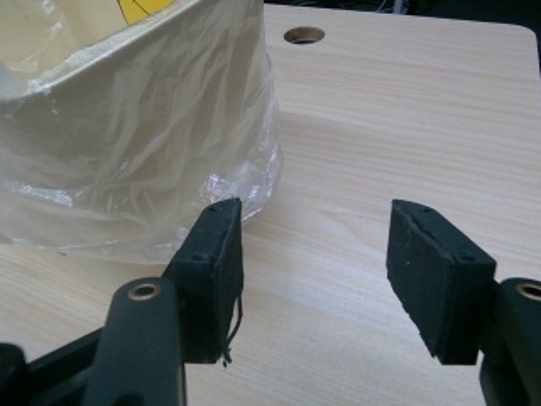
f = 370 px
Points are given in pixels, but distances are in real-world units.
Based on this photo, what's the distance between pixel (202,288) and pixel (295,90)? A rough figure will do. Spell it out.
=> Thirty-two centimetres
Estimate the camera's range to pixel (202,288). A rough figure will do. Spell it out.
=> Seven centimetres
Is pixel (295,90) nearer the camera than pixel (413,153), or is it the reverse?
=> Pixel (413,153)
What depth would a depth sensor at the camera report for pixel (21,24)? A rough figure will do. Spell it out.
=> Twenty-two centimetres
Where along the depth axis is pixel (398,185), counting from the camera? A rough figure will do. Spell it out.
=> Twenty-seven centimetres
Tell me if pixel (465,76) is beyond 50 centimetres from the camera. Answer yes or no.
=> No
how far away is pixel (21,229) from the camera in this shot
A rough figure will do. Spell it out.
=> Fourteen centimetres
